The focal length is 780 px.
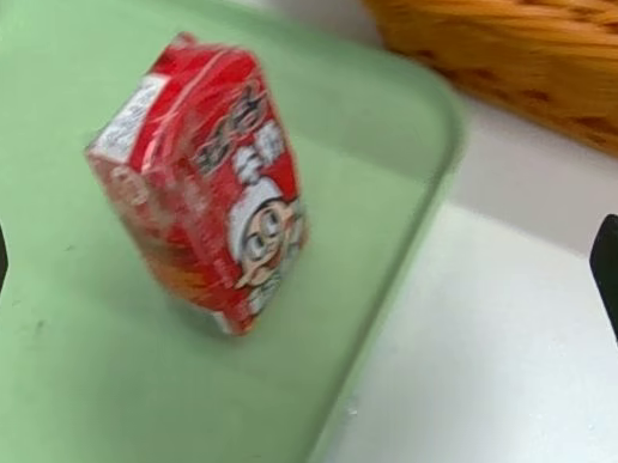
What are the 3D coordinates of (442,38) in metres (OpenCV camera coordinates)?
(0.045, -0.066, 0.281)

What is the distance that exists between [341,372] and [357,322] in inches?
0.77

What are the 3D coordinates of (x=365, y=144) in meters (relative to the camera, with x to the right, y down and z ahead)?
(0.021, -0.033, 0.308)

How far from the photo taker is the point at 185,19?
340mm

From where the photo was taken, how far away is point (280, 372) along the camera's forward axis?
10.41 inches

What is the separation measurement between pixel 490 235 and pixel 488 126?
0.048 meters

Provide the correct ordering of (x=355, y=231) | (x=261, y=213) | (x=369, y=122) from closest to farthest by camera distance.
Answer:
(x=261, y=213) → (x=355, y=231) → (x=369, y=122)

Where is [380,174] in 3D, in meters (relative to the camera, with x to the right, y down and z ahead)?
(0.026, -0.021, 0.302)

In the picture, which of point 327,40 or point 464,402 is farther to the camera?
point 327,40

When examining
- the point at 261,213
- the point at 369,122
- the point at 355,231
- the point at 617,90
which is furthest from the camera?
the point at 369,122

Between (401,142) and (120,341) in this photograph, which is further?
(401,142)

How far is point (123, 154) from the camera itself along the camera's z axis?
0.628 feet

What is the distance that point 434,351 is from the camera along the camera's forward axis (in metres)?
0.272

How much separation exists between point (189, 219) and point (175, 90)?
0.034 m

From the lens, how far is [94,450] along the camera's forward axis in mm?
249

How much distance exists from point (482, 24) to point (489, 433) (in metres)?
0.128

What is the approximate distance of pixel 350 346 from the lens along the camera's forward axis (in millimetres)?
269

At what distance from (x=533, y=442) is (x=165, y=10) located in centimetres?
23.0

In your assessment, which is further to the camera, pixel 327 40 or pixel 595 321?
pixel 327 40

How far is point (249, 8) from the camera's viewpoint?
0.328 meters

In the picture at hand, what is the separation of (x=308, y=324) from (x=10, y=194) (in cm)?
12.9

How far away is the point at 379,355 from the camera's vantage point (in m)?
0.271

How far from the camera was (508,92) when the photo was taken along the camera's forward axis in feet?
0.983
